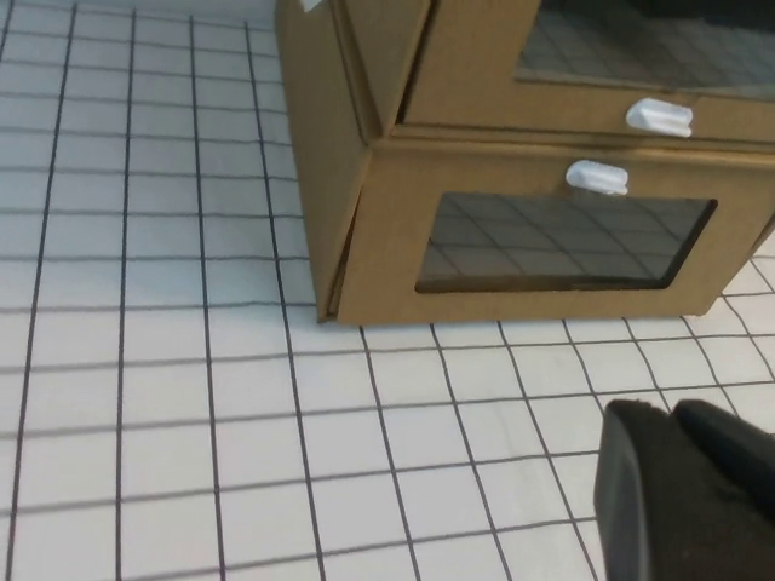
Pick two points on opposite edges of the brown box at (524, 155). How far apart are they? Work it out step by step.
True span ~ 24.8 cm
Edges: (297, 162), (708, 151)
Span in the image = sqrt((708 - 297)**2 + (162 - 151)**2) = 411 px
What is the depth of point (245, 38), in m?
0.590
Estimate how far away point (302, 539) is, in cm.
34.3
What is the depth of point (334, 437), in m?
0.379
